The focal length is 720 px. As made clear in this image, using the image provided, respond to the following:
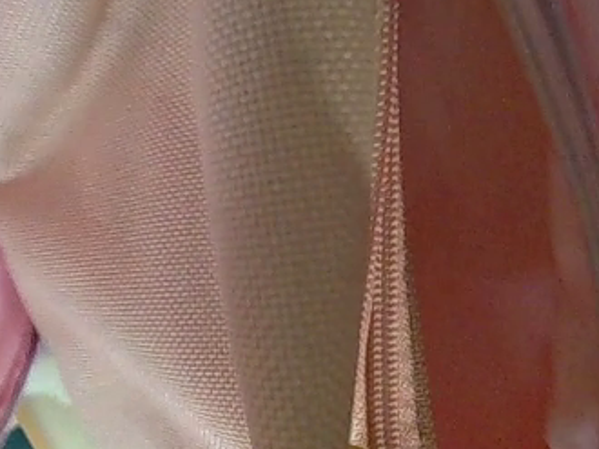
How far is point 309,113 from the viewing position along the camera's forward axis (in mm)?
71

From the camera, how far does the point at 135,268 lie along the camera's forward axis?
0.471ft

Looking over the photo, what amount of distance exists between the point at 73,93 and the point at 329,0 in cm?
9.5

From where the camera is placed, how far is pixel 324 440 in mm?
72

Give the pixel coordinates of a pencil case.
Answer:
[166,140]

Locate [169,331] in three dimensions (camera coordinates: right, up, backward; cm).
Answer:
(-2.5, -2.1, -13.9)

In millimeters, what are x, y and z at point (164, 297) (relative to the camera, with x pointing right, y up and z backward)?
(-26, -14, -139)

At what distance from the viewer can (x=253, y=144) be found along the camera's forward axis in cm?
7.2

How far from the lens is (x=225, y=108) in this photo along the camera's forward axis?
7.3 cm

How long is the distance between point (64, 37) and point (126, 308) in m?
0.056

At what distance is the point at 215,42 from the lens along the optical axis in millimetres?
73

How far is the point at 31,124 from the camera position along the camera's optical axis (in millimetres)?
160

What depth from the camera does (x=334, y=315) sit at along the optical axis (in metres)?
0.073
